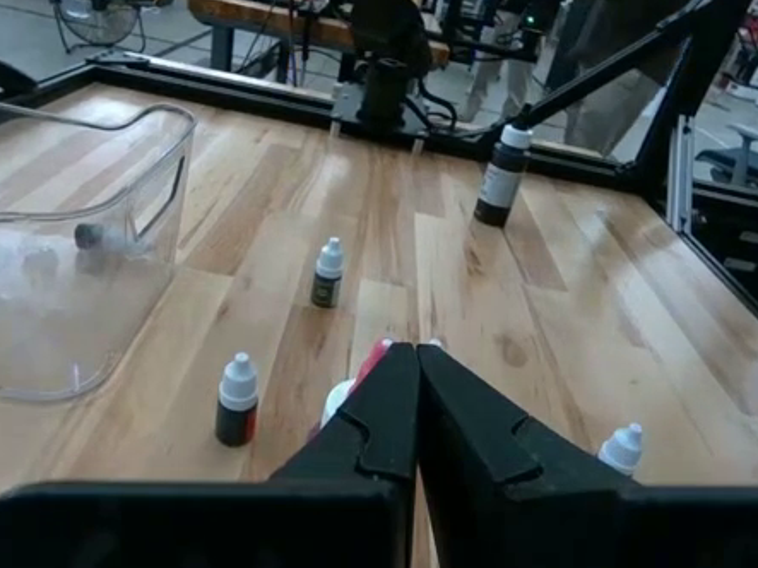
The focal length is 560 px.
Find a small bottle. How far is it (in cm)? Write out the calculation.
Location: (507, 166)
Edges: (488, 224), (518, 128)
Size in the image = sqrt((518 - 488)^2 + (224 - 128)^2) = 101 px
True size ≈ 9.5 cm
Depth = focal length * true size / size in the image = 560 * 9.5 / 101 = 52.7 cm
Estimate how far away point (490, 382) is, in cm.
34.3
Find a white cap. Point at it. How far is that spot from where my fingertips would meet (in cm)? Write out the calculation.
Where the fingertips would meet: pixel (423, 374), depth ≈ 11.0 cm
White cap: pixel (240, 373), depth ≈ 24.9 cm
Ahead = object depth - fingertip depth = 24.9 - 11.0 = 13.9 cm
Right of the fingertips ≈ -6.9 cm
Down from the fingertips ≈ 2.4 cm
Distance = sqrt(ahead^2 + right^2 + down^2) = sqrt(13.9^2 + (-6.9)^2 + 2.4^2) = 15.7 cm
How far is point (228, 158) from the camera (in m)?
0.57
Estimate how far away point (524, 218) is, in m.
0.59
